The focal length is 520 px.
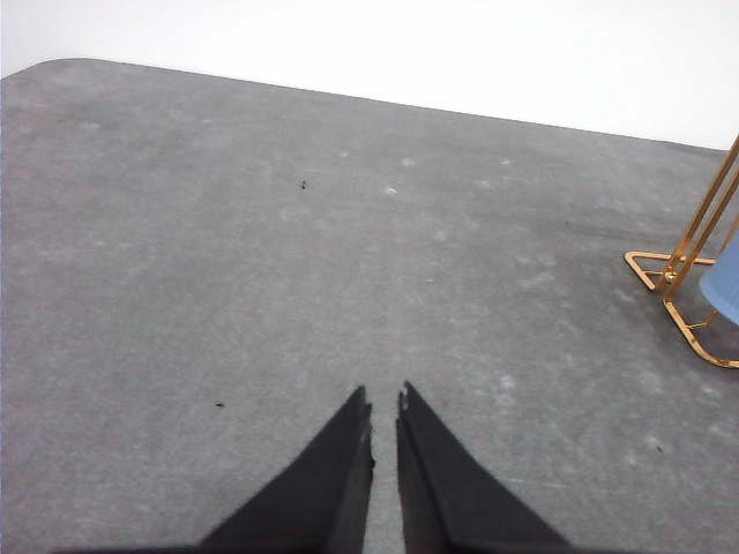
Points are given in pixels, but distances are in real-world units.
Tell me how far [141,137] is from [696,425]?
0.491 m

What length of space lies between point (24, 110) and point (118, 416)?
417 millimetres

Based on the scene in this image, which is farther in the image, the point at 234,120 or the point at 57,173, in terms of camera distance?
the point at 234,120

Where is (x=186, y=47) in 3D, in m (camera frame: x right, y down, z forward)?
(-0.250, -0.289, 0.665)

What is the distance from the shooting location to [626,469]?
0.835ft

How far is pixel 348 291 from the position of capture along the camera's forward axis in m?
0.340

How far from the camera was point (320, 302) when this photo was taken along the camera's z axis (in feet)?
1.069

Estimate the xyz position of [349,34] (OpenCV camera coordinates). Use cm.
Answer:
(-4.4, -30.0, 65.2)

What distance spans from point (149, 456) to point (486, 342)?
191 mm

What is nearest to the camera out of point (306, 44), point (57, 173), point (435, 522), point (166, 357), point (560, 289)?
point (435, 522)

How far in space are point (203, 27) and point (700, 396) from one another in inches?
25.73

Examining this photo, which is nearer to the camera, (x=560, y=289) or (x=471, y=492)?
(x=471, y=492)

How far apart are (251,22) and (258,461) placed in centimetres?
58.4

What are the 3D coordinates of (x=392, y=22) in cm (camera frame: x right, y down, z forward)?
(0.9, -31.0, 64.3)

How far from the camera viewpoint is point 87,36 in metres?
0.660

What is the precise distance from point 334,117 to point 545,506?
1.642 ft

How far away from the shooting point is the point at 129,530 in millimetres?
197

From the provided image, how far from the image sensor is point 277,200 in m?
0.427

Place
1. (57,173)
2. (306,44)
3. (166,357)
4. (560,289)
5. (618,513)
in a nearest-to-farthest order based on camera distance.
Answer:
(618,513) < (166,357) < (560,289) < (57,173) < (306,44)

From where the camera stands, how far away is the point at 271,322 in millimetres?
305

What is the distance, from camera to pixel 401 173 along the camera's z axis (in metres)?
0.510

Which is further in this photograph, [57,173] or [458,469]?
[57,173]

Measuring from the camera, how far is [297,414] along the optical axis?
0.827 feet
